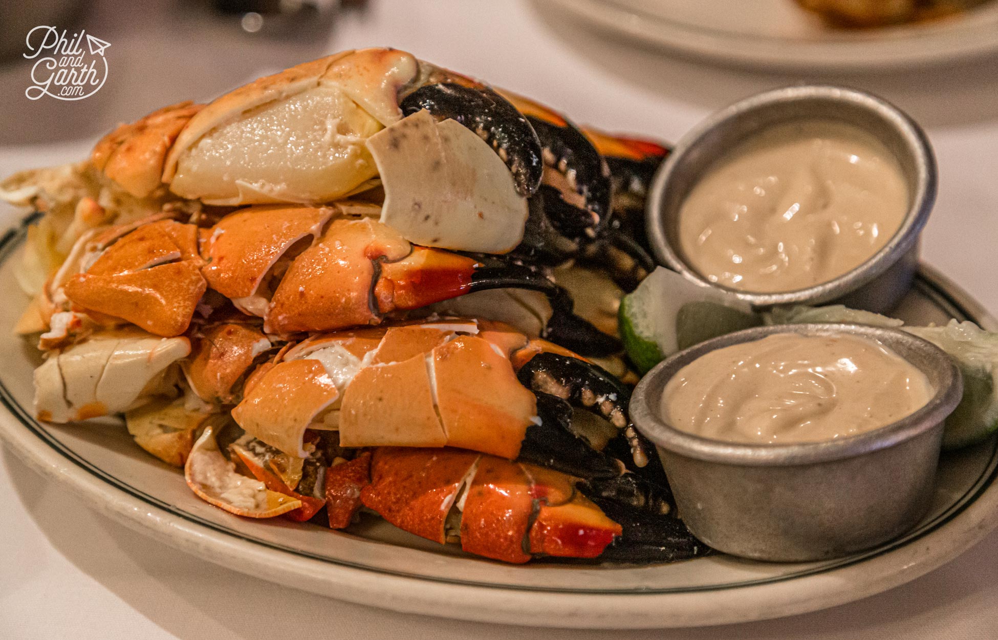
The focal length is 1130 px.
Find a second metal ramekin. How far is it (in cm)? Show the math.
Position in the image: (807, 471)
Edge pixels: (670, 480), (936, 450)
Apparent span = √((936 − 670)² + (480 − 450)²) = 268 px
True span ≈ 5.5 cm
Depth = focal length × true span ÷ apparent span = 1130 × 5.5 ÷ 268 = 23.2 cm
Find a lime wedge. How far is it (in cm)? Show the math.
Position in the image: (677, 317)
Edge pixels: (620, 326), (747, 304)
Apparent span = √((747 − 620)² + (326 − 304)²) = 129 px
True span ≈ 3.3 cm
Depth = focal length × true span ÷ apparent span = 1130 × 3.3 ÷ 129 = 28.9 cm
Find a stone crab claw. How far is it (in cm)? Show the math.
Position in the image: (367, 275)
Edge pixels: (202, 251), (619, 343)
Apparent span = √((619 − 202)² + (343 − 251)²) = 427 px
True span ≈ 10.1 cm
Depth = focal length × true span ÷ apparent span = 1130 × 10.1 ÷ 427 = 26.7 cm
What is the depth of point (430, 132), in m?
0.256
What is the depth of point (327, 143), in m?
0.272
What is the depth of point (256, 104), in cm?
28.0
